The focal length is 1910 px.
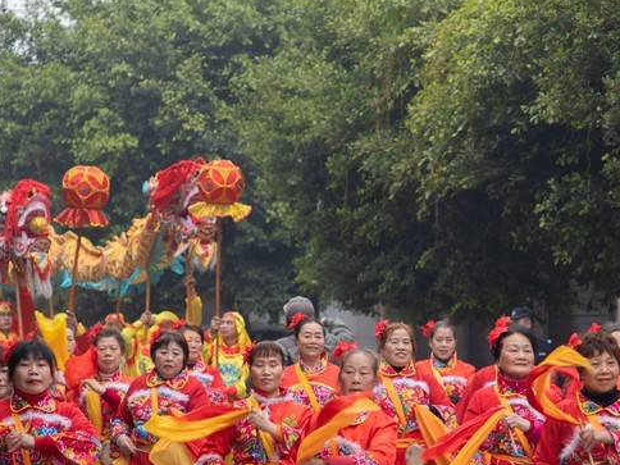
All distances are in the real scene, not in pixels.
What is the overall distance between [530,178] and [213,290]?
41.7 ft

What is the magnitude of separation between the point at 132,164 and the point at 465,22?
12.5 meters

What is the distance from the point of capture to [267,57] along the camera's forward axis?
30314 millimetres

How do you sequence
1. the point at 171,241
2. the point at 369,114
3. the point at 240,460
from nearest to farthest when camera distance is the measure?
the point at 240,460 → the point at 171,241 → the point at 369,114

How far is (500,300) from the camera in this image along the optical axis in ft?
73.9

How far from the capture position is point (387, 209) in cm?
2291

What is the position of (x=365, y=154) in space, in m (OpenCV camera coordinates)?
(0.67, -0.94, 22.89)

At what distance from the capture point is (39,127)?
32895 millimetres

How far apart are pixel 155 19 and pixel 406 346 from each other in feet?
66.0

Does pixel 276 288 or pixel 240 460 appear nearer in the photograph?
pixel 240 460

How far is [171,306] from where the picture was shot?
107 ft

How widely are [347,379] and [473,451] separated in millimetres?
1071

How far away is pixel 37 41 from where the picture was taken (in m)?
34.3

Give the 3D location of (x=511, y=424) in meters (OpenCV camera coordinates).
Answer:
(0.95, 0.90, 8.92)

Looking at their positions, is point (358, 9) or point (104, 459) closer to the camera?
point (104, 459)

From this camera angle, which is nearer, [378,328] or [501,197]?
[378,328]

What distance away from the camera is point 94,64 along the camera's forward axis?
32.1 meters

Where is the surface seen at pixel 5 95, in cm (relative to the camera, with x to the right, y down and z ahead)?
(-529, -238, 3344)

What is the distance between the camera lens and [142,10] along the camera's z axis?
31.7m

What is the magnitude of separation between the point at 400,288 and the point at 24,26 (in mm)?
13486

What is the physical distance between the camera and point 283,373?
10.4 meters

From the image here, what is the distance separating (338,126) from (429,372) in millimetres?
11527

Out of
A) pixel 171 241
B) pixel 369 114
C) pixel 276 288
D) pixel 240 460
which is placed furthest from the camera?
pixel 276 288
